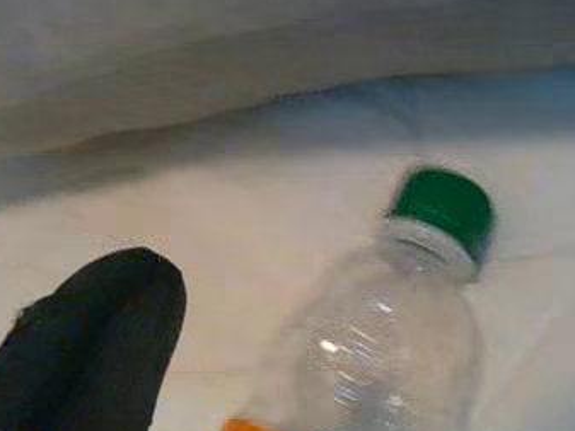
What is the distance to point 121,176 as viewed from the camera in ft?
0.886

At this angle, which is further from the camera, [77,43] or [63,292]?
[77,43]

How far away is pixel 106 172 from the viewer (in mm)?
274

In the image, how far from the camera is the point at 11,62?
0.199 meters

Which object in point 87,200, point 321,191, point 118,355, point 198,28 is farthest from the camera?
point 87,200

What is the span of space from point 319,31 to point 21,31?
0.286 feet

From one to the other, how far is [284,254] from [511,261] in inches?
2.80

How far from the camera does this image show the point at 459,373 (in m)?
0.186

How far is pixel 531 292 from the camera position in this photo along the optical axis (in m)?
0.187

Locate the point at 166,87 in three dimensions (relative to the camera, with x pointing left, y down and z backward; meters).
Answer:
(0.032, -0.034, -0.188)

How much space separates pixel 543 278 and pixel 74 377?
0.149 meters

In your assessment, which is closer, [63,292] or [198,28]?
[63,292]

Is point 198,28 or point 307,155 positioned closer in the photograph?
point 198,28

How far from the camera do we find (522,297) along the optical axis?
18.7 centimetres

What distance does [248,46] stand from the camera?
16.9 centimetres

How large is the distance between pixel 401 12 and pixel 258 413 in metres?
0.118

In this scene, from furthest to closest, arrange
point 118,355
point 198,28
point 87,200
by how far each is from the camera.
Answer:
point 87,200
point 198,28
point 118,355

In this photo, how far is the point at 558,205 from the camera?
0.191 meters

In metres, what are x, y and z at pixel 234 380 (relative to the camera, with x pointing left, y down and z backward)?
(0.016, 0.050, -0.211)

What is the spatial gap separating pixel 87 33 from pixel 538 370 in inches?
5.81

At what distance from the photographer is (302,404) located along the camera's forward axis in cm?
19.7

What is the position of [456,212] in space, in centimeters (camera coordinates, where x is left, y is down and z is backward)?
(-4.7, -0.1, -19.1)

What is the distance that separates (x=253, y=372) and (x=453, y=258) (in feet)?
0.225
